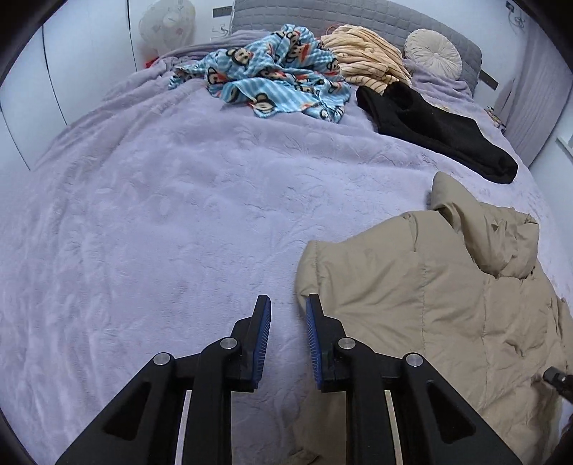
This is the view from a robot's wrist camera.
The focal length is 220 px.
How far does the camera sit from the spot at (386, 301) (millimetres)? -> 145 mm
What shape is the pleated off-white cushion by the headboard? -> Round
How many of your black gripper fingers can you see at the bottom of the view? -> Two
what depth is the black garment @ (437, 125) at
I need it in millimetres. -> 340 mm
Which is the more distant of the blue monkey-print garment @ (272, 75) and the beige puffer jacket @ (430, 286)? -> the blue monkey-print garment
How far back from the lens is the lilac blanket @ (161, 215) (millimetres)? -> 220 mm
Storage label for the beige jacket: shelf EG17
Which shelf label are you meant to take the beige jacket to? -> Shelf EG17
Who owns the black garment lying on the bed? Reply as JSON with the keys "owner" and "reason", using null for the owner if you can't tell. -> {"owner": null, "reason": "The photo doesn't show who the black garment belongs to."}
